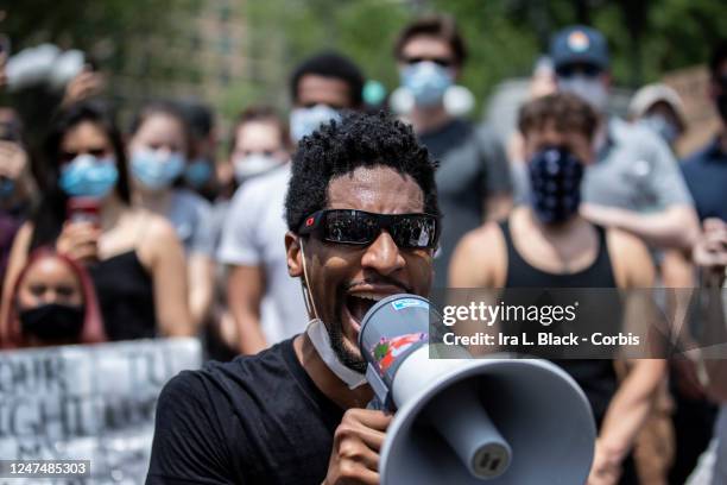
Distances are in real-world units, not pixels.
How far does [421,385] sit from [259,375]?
30.5 inches

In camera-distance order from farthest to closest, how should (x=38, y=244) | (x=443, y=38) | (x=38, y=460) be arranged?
(x=443, y=38) → (x=38, y=244) → (x=38, y=460)

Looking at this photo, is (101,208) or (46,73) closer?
(101,208)

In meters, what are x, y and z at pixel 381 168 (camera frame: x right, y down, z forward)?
(0.04, -0.17, 2.46)

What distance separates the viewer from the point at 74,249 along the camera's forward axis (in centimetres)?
451

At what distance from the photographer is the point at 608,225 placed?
15.0 ft

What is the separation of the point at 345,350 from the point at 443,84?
11.7ft

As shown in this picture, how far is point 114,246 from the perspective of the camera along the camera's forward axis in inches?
187

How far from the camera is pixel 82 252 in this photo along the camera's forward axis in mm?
4516

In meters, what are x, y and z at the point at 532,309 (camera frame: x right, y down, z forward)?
(0.39, 0.15, 2.43)

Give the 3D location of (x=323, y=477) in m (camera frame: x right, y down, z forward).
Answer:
(-0.09, 0.52, 2.34)

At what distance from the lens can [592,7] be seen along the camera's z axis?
3275 cm

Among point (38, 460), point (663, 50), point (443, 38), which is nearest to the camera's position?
point (38, 460)

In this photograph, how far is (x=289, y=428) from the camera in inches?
93.0

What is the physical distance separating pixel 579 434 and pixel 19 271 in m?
3.11

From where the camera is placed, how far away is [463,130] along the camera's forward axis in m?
5.49

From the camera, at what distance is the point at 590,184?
16.9 ft

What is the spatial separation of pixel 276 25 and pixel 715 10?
23.8m

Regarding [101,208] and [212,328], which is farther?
[212,328]

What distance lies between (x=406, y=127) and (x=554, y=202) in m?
1.71

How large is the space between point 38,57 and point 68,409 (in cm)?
362

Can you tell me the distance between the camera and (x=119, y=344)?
4258mm

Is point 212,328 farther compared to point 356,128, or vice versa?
point 212,328
